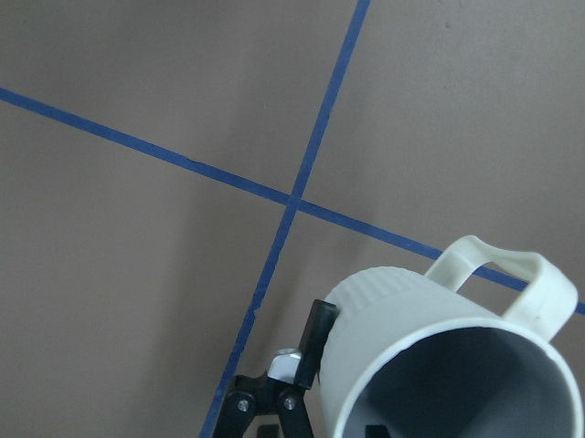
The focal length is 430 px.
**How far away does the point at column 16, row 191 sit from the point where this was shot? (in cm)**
36.5 centimeters

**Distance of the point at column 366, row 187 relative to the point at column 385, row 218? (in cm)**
3.2 centimeters

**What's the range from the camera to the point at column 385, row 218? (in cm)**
37.3 centimeters

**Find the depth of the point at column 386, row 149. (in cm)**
36.8 centimeters

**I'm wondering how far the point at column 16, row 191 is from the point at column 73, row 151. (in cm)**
6.0 centimeters

